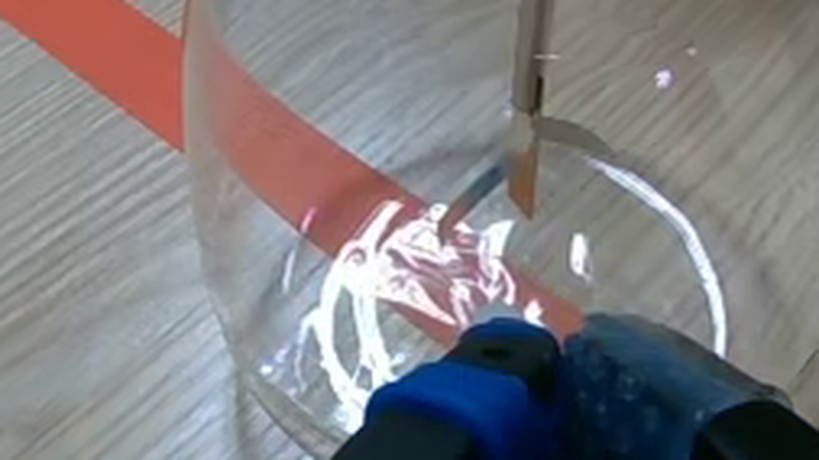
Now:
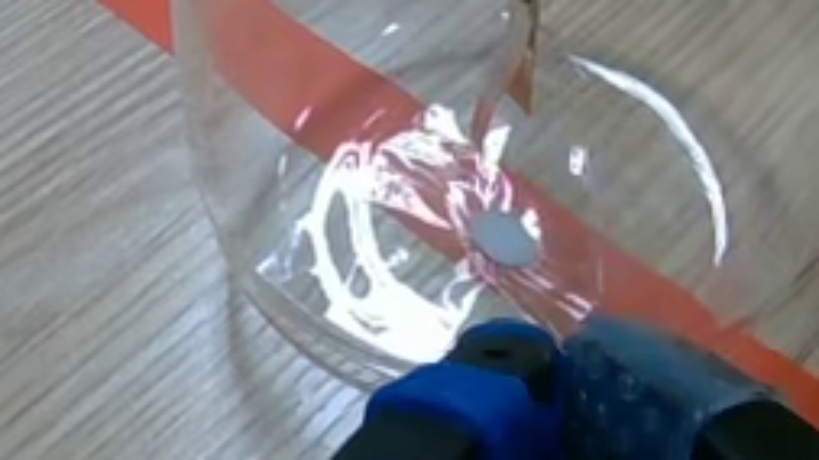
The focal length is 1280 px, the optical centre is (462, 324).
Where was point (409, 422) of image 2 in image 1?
on the gripper
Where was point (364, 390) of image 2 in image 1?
out of view
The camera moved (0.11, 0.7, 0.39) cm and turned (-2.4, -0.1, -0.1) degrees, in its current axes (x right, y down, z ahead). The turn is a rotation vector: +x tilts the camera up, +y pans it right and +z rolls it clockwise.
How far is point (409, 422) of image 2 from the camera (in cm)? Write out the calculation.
Same point in image 1: it moves with the camera, so can't triangulate
Depth ≈ 10.8 cm
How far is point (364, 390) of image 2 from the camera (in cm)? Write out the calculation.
Same point in image 1: out of view, so can't triangulate
Depth ≈ 18.9 cm
